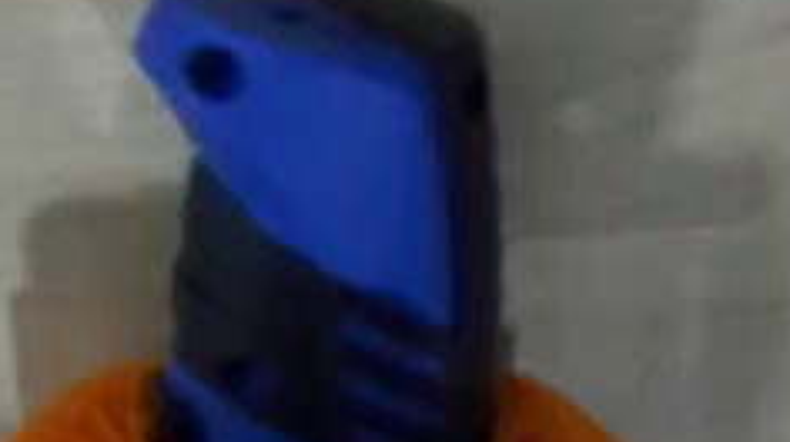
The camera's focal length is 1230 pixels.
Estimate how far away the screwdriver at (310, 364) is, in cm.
18.4
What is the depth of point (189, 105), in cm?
16.9
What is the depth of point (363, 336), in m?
0.175
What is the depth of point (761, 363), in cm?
21.0
